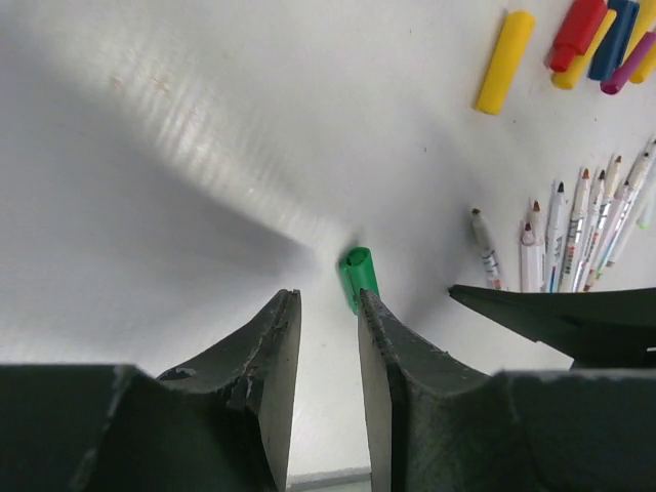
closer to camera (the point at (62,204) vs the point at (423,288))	the point at (62,204)
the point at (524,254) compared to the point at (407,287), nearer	the point at (407,287)
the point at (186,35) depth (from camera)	10.5 cm
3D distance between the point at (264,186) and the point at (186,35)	5.0 cm
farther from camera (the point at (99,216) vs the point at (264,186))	the point at (264,186)
